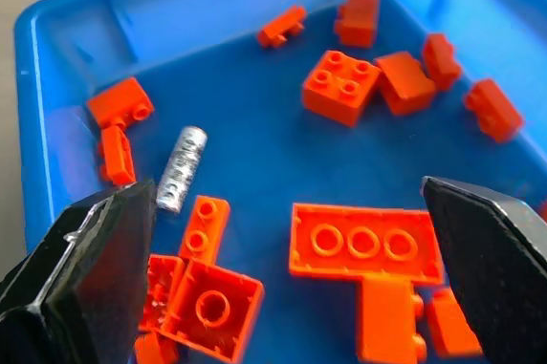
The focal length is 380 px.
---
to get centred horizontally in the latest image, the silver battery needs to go right.
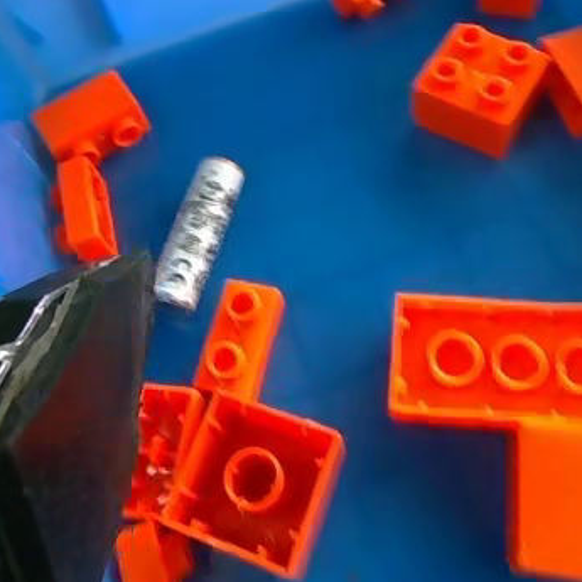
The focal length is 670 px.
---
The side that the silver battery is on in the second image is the left.
